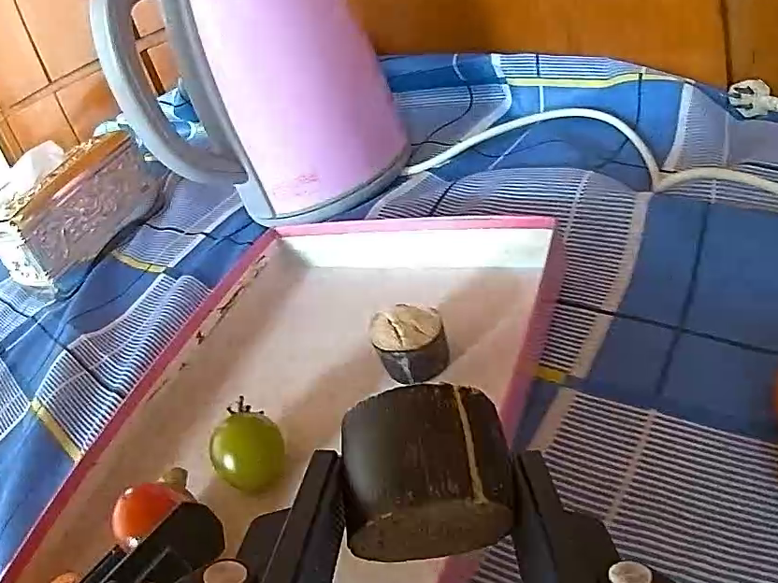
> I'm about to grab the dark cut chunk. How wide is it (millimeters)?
34
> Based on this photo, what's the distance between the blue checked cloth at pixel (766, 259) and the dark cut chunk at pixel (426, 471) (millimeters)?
250
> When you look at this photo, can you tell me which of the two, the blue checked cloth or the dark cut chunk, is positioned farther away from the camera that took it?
blue checked cloth
